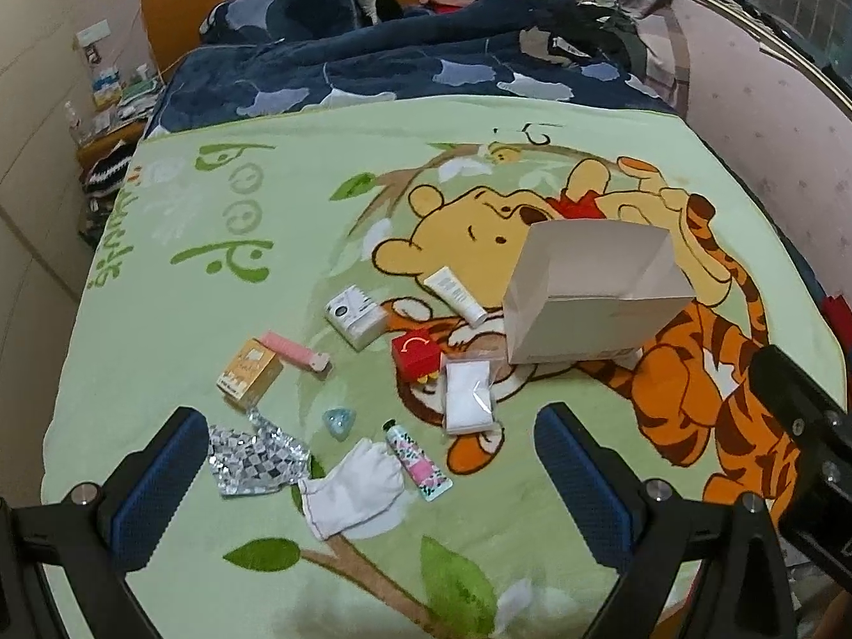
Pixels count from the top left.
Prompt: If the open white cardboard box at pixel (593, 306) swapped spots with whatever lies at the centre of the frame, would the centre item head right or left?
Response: right

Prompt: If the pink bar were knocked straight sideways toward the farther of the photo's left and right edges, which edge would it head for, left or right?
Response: right

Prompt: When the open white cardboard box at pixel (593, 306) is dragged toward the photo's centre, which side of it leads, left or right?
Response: left

